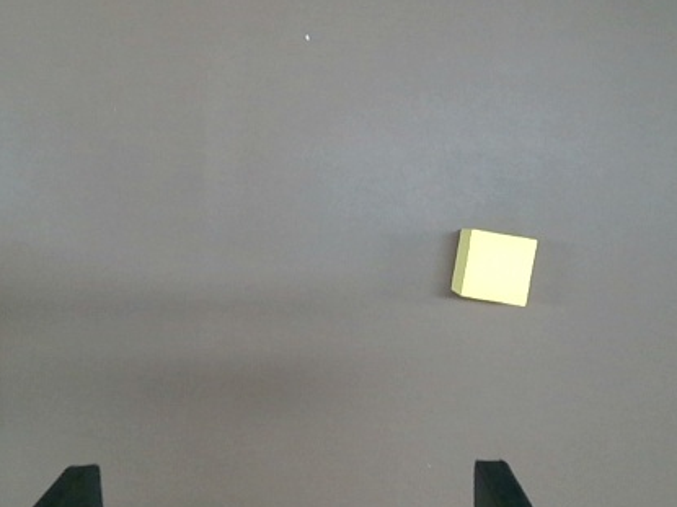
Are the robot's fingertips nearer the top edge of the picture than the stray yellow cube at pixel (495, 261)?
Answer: No.
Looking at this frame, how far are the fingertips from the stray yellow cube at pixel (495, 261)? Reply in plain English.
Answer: The distance separating the stray yellow cube at pixel (495, 261) from the fingertips is 44.3cm.
